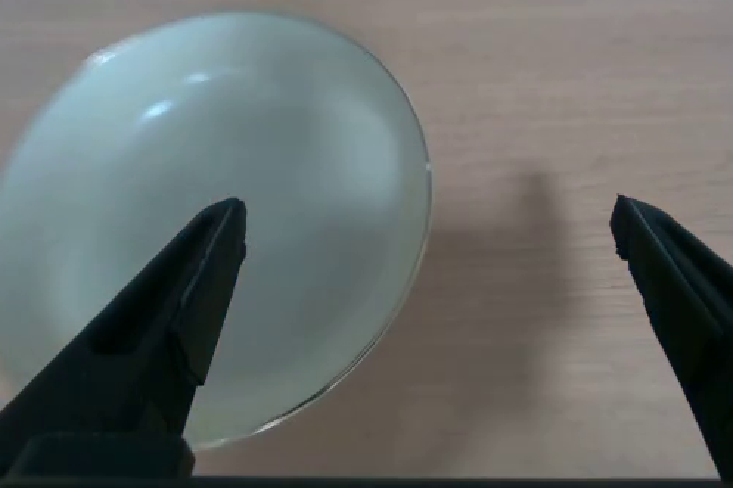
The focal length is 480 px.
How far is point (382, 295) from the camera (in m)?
0.16
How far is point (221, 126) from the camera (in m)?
0.19
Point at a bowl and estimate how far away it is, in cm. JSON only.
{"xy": [239, 105], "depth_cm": 19.7}
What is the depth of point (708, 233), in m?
0.16
